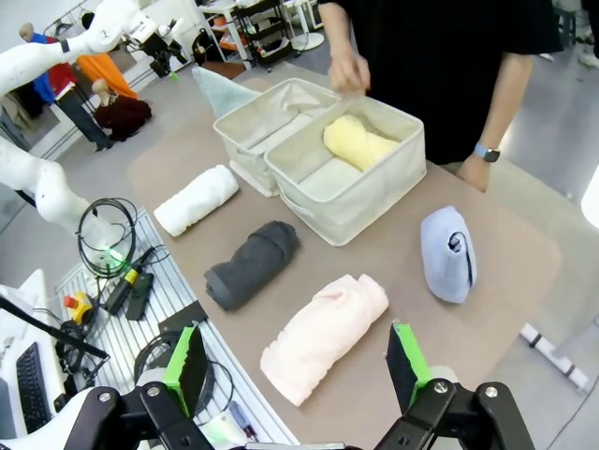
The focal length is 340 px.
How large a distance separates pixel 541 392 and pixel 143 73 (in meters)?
4.88

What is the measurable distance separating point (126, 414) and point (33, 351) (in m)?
1.12

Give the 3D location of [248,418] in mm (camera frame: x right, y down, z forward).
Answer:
(-110, 399, 650)

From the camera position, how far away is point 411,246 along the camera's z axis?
0.64 metres

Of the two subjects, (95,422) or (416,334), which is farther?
(416,334)

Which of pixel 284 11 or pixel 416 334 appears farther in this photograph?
pixel 284 11

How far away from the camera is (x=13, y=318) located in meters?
0.94

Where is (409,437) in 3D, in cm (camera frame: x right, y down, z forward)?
(2.9, 5.5, 7.6)

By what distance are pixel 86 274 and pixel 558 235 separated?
216.8 cm

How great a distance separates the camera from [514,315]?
1.636 feet

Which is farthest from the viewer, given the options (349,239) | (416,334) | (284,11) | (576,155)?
(284,11)

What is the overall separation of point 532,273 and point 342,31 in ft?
2.16

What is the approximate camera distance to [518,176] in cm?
167.9

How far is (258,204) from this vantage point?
80.5cm

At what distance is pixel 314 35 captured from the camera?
3.28 m

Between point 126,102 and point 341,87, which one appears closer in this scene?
point 341,87

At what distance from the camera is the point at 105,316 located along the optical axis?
92.2 centimetres

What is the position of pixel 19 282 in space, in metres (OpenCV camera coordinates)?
(-2.617, 0.468, 2.366)

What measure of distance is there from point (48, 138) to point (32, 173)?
376.1 centimetres

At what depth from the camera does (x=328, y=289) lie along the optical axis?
0.56 meters

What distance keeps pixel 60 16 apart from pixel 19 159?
357.5cm

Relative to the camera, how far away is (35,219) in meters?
2.89

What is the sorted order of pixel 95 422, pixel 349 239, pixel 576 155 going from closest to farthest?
pixel 95 422
pixel 349 239
pixel 576 155
